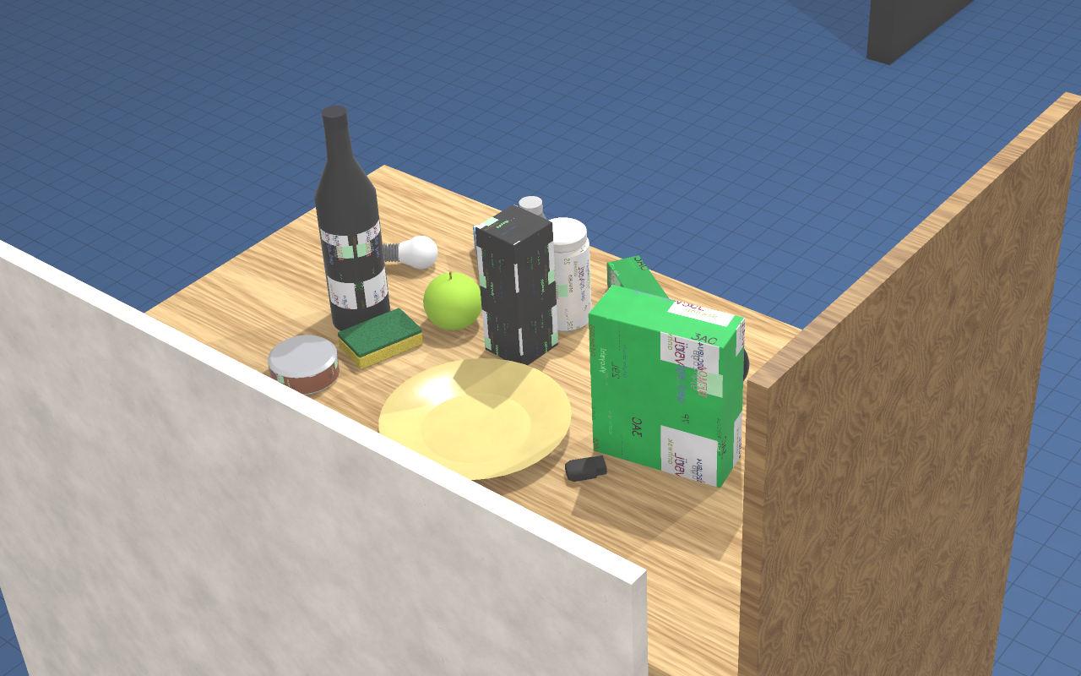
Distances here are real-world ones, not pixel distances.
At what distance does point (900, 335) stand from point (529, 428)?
56.2 centimetres

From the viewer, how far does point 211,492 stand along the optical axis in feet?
5.541

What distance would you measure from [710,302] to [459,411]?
1.245 feet

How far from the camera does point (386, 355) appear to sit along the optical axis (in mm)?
2115

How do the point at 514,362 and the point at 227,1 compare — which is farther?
the point at 227,1

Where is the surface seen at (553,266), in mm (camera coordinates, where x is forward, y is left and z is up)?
(2057, -16, 86)

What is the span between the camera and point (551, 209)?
356.0cm

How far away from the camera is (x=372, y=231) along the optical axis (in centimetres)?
209.2

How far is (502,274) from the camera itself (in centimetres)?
202.6

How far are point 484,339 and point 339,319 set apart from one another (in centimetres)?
19.2

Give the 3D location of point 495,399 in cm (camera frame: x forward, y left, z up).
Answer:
(203.9, 5.4, -7.4)

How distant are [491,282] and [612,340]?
25.3 cm

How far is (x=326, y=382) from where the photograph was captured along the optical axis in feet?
6.786

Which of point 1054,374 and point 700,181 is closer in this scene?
point 1054,374

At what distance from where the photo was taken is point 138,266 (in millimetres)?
3456

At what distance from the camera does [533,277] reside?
203.5 centimetres

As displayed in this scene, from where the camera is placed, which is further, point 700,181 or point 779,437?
point 700,181
